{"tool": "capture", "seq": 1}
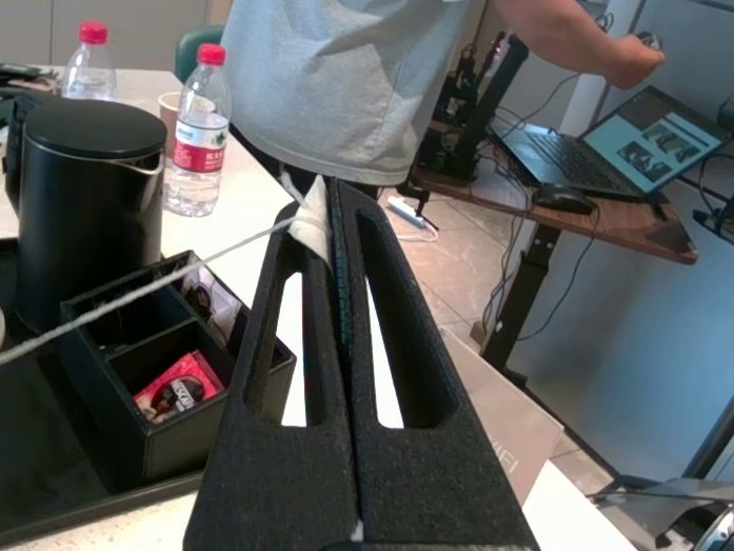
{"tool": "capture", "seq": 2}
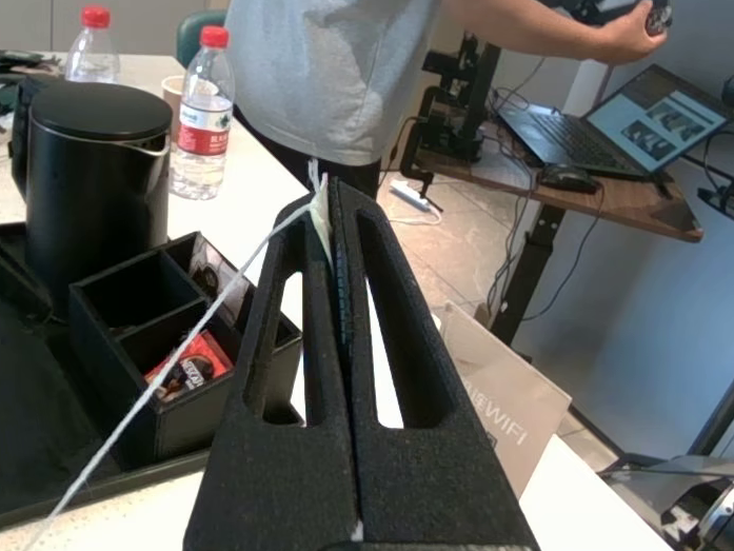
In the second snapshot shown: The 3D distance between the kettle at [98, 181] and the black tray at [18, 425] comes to 19.7 cm.
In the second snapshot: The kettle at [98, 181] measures 12.1 cm across.
